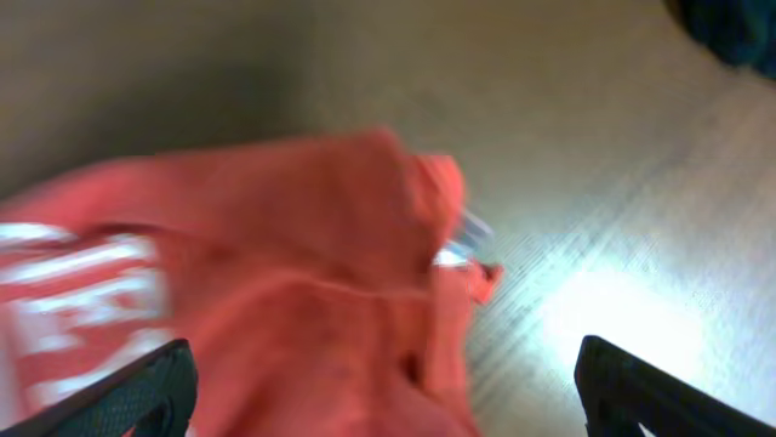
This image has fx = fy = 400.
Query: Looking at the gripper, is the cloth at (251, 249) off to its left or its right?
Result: Left.
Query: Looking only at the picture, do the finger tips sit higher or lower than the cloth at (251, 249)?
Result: Lower.
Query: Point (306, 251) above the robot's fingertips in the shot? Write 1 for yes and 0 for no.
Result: 1.
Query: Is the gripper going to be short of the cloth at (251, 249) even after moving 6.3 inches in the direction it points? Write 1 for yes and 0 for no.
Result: 0
